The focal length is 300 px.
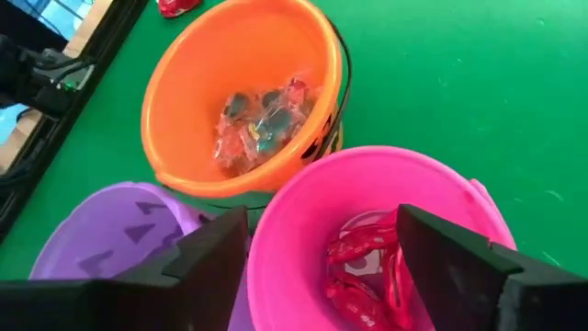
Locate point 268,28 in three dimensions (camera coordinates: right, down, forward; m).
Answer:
(-0.026, -0.119, 0.255)

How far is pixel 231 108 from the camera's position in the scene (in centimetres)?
27.4

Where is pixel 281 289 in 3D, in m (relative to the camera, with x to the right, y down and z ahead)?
(-0.012, 0.084, 0.206)

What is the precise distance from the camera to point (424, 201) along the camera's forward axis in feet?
0.647

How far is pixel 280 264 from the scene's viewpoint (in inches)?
8.28

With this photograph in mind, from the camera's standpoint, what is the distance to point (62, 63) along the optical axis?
50.6cm

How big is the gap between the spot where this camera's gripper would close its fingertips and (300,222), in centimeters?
11.5

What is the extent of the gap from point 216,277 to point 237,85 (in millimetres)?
251

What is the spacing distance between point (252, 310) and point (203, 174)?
0.389ft

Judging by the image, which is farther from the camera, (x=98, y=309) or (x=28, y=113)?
(x=28, y=113)

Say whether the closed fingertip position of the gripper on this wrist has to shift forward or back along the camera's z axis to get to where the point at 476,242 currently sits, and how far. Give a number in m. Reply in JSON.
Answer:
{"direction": "back", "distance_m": 0.035}

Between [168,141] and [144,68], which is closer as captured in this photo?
[168,141]

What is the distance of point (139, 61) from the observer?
19.85 inches

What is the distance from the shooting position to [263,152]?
0.817 ft

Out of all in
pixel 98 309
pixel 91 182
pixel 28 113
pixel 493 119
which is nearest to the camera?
pixel 98 309

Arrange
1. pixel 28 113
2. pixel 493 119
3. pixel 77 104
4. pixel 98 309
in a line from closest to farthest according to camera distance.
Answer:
pixel 98 309, pixel 493 119, pixel 77 104, pixel 28 113

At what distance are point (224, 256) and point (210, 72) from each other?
0.238 m

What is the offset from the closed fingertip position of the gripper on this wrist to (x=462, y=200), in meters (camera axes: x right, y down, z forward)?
(0.080, 0.000, 0.056)

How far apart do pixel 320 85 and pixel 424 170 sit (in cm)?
12.2

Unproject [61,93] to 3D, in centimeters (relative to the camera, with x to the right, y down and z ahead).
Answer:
(-39.7, -12.3, 49.3)

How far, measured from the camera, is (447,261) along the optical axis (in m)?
0.077

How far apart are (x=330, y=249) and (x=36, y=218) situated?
49.5cm

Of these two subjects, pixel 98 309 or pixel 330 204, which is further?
pixel 330 204

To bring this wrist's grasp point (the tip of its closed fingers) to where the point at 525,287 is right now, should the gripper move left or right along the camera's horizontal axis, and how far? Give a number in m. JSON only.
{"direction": "right", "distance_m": 0.031}

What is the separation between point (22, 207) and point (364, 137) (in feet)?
1.872

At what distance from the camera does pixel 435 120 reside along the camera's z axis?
0.956 feet

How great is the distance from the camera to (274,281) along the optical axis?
201 millimetres
